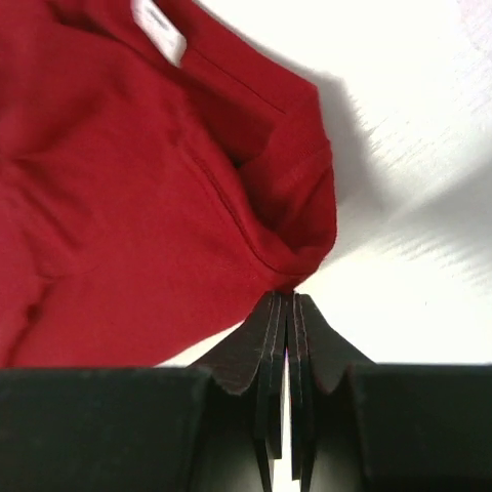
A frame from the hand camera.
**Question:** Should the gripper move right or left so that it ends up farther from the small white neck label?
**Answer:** right

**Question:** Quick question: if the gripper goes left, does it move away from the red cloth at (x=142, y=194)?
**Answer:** no

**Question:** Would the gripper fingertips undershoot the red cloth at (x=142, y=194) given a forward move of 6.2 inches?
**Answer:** no

